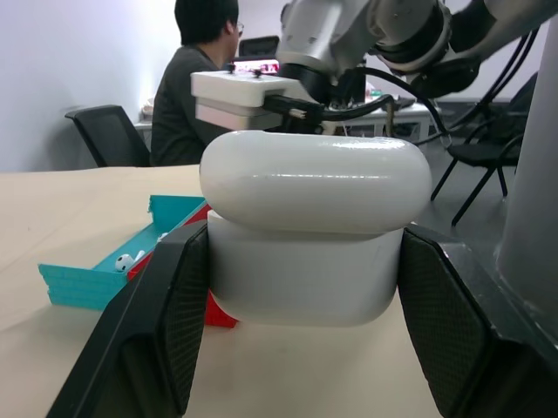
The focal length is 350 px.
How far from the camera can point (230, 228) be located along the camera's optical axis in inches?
3.32

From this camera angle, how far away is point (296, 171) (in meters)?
0.074

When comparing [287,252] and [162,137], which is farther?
[162,137]

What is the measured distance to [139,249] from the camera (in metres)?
0.355

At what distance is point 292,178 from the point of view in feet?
0.241

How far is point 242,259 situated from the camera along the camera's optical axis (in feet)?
0.279

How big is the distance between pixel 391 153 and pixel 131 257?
0.998 feet

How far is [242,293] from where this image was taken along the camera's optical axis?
8.8cm

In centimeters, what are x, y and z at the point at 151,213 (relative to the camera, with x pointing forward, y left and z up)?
(43.6, 16.1, -0.4)

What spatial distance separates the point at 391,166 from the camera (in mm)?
74

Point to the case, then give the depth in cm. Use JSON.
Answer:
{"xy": [314, 234], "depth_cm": 8.2}

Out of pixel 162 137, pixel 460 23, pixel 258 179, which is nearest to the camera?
pixel 258 179

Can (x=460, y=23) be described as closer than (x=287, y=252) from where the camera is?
No

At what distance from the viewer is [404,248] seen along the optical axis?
8.8 cm

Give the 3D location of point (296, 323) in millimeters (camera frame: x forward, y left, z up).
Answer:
(89, -5, -29)

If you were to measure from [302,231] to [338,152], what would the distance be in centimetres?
2.0

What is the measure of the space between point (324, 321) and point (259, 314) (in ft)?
0.056

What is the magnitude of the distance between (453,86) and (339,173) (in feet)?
1.004

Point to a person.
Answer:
(180,103)
